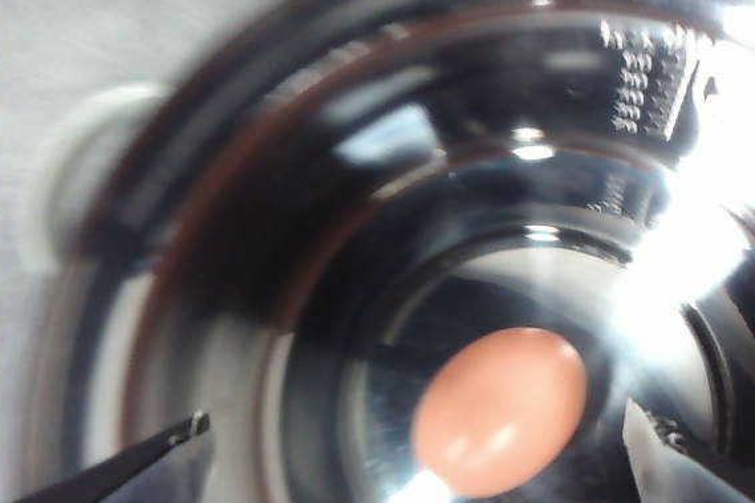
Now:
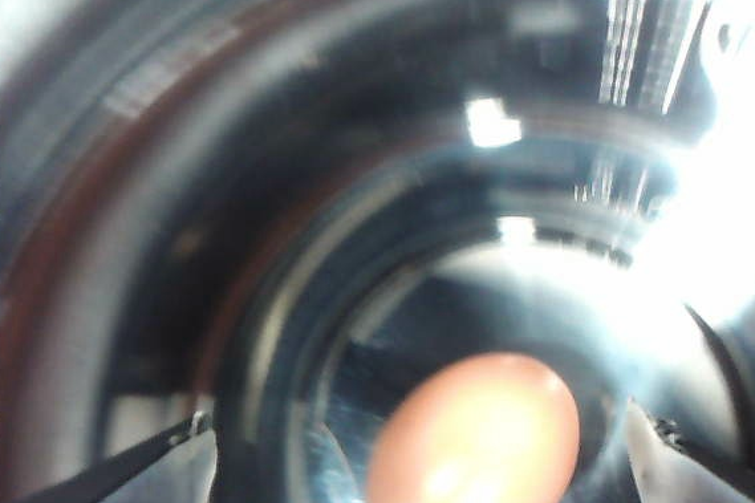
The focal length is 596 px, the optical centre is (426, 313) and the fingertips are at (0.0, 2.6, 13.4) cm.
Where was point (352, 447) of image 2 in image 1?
[398, 402]
